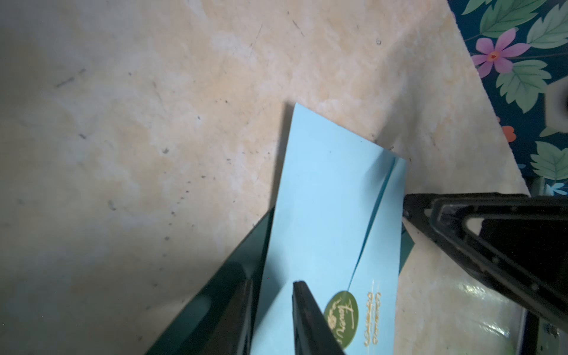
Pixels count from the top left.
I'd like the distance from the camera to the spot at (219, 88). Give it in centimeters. 10.2
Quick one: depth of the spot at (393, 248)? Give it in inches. 5.7
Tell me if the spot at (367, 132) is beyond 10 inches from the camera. no
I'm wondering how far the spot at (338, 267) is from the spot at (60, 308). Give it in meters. 0.123
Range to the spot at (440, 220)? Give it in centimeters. 12.0
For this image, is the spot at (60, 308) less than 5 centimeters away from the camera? no
